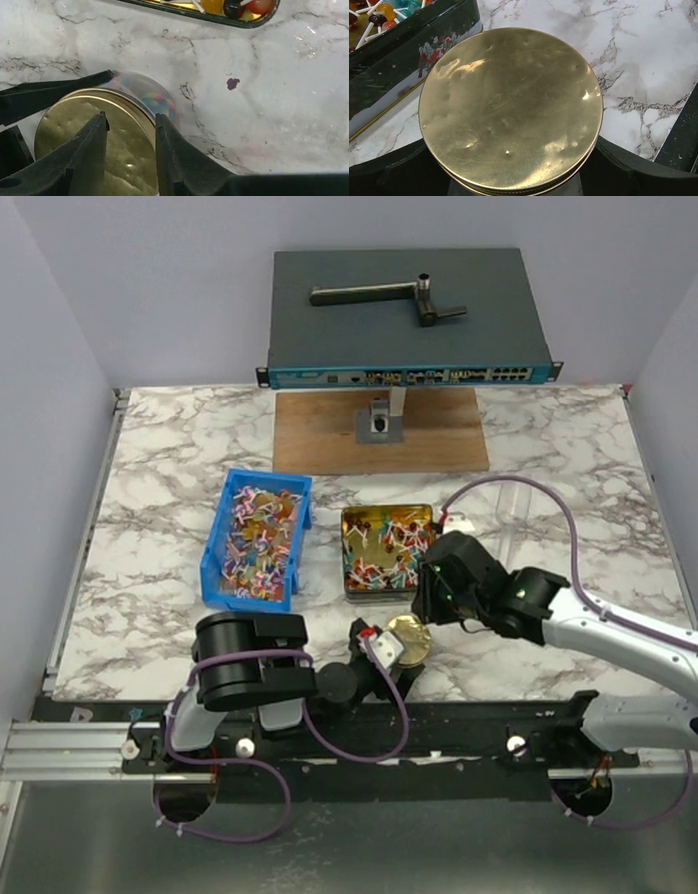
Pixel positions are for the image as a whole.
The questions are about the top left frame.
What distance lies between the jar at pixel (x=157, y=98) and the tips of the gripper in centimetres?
8 cm
